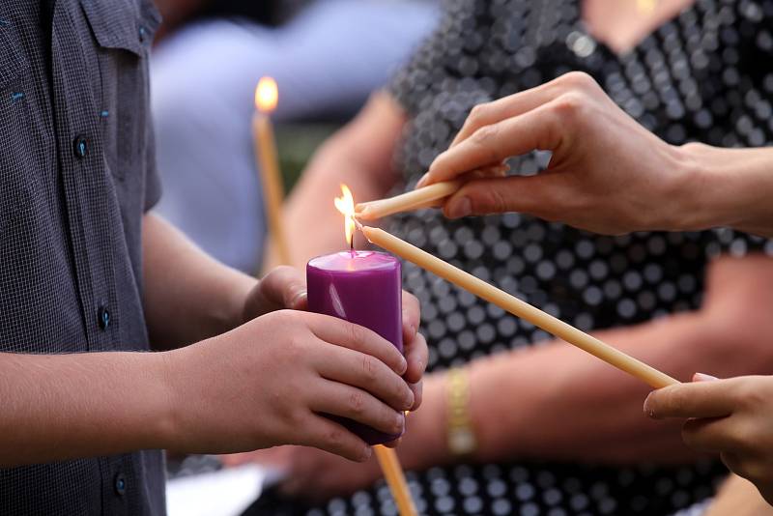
Q1. Hey, which is nearer the camera, the spot at pixel (x=287, y=291) or the gold bracelet?
A1. The spot at pixel (x=287, y=291)

Q2. Hey, which is nearer the camera, the spot at pixel (x=673, y=29) or the spot at pixel (x=219, y=367)?
A2. The spot at pixel (x=219, y=367)

Q3. What's the distance to the spot at pixel (x=617, y=276) from the camera position? (in mm)
A3. 1164 mm

